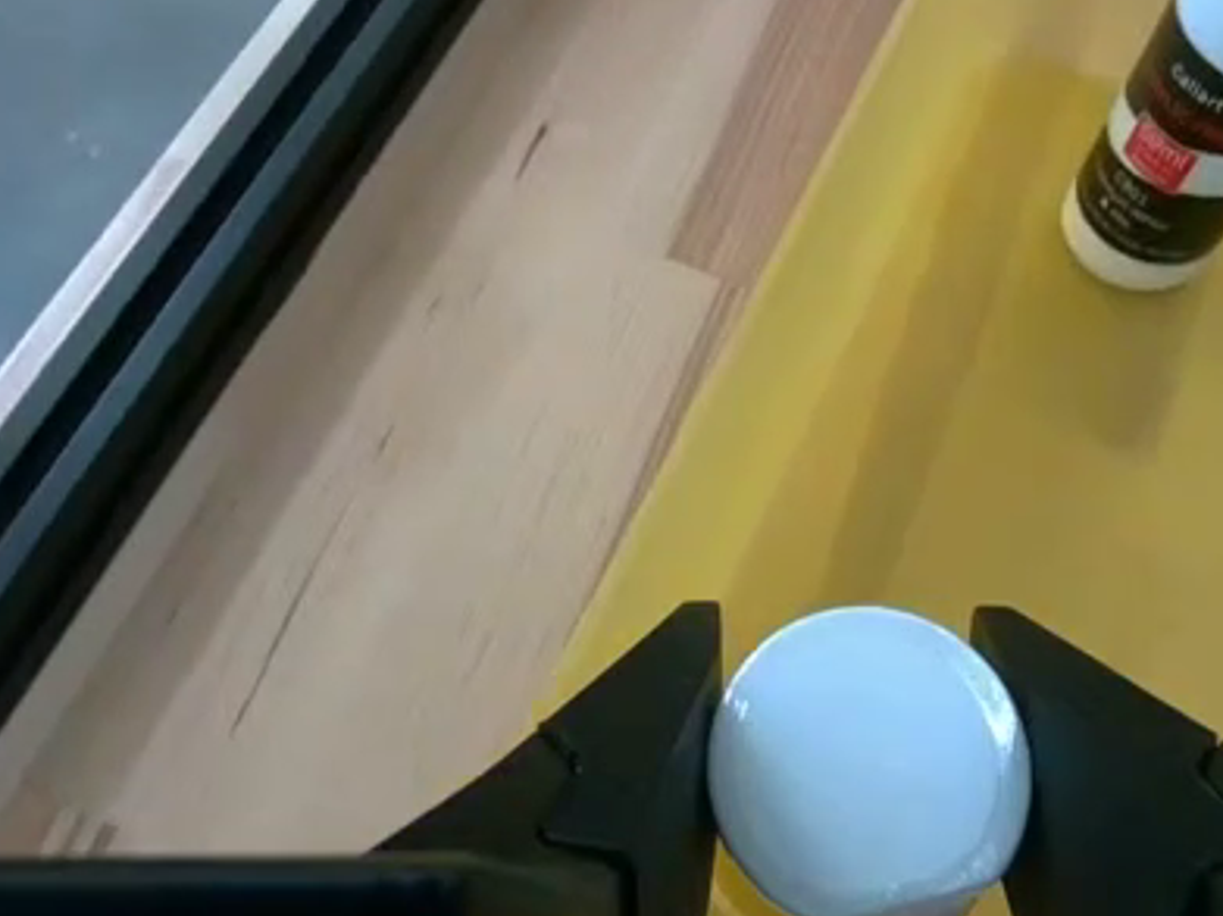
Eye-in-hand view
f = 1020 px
Find the true width of the white cap at (864, 742).
Answer: About 2.7 cm
Can you tell how far the white cap at (864, 742) is from the camera?
Answer: About 8.3 cm
